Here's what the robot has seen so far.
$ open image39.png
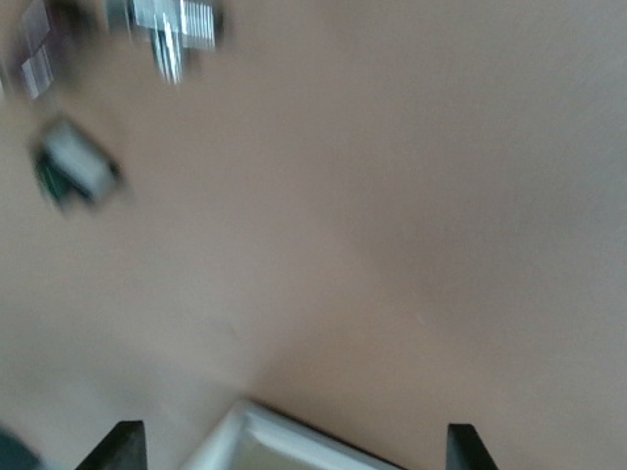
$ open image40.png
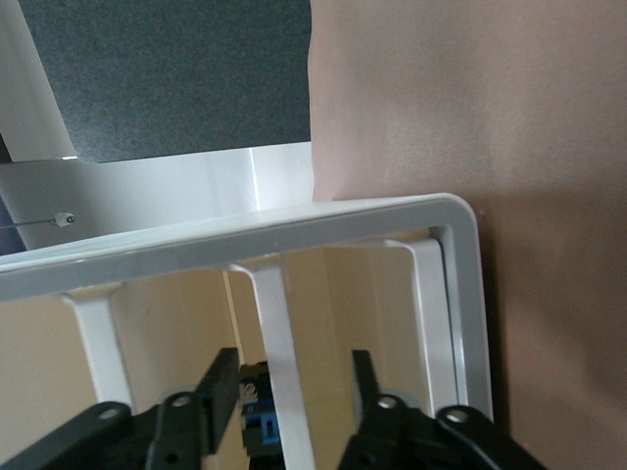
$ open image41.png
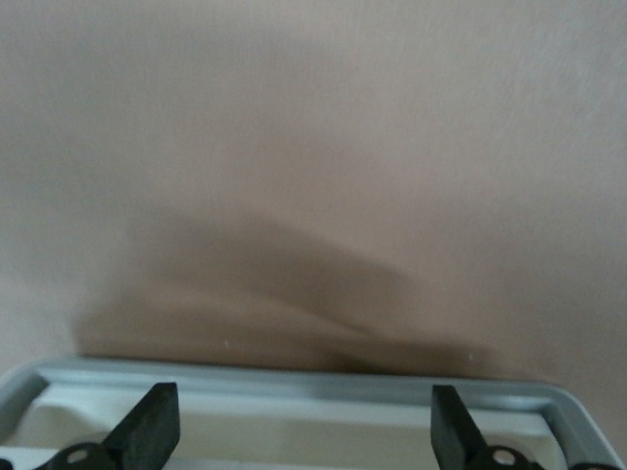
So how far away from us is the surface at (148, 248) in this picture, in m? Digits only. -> 0.208
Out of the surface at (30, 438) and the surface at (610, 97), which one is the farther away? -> surface at (30, 438)
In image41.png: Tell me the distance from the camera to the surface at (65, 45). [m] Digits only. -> 0.177
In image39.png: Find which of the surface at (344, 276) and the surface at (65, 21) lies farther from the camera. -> surface at (344, 276)
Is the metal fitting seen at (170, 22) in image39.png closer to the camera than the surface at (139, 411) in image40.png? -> Nope.
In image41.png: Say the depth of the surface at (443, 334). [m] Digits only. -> 0.206
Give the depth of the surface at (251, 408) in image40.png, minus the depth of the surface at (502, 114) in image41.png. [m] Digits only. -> 0.029
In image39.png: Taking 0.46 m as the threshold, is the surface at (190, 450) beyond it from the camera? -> Yep.
